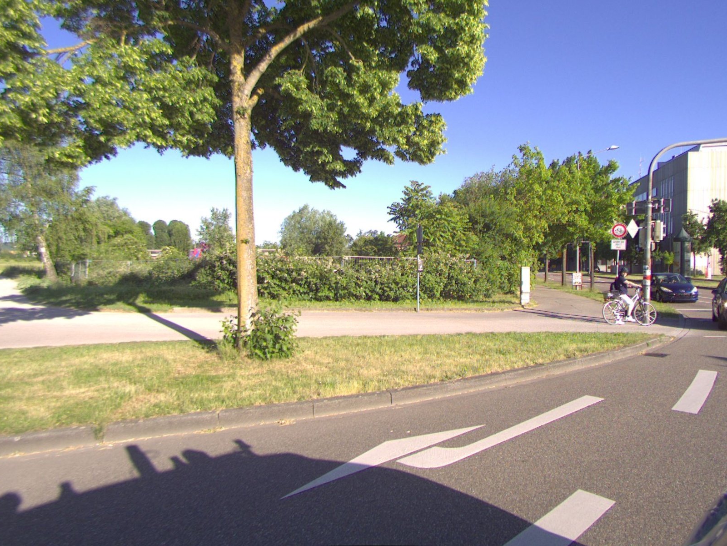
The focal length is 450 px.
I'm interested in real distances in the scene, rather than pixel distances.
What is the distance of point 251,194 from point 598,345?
6741 millimetres

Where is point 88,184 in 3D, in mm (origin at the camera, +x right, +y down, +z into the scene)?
(-18412, -5703, 30727)

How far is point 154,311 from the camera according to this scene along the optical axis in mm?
12753

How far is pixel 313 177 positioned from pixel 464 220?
17.9 m

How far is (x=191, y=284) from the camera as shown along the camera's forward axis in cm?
1921

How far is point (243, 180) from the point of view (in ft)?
23.4

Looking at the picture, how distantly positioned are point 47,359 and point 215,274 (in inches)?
541

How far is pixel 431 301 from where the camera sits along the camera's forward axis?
17.6m

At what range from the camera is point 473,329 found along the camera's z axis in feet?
35.6

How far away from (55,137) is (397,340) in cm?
658

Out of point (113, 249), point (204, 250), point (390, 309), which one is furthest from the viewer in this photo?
point (204, 250)

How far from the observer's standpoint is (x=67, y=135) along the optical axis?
255 inches

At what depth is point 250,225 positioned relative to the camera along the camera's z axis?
7.13 meters

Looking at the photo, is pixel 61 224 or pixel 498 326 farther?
pixel 61 224

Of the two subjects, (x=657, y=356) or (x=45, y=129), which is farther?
(x=657, y=356)

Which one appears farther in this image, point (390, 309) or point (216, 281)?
point (216, 281)

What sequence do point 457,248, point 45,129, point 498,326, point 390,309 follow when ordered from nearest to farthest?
1. point 45,129
2. point 498,326
3. point 390,309
4. point 457,248

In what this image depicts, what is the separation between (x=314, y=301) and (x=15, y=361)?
10.2 metres

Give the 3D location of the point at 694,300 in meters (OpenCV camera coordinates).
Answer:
(16.56, 1.32, 22.12)

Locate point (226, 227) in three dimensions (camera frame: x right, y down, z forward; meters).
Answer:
(-22.92, -7.29, 76.25)

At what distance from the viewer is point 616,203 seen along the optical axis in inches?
1059

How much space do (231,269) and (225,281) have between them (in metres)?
0.60

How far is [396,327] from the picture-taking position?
10969 millimetres
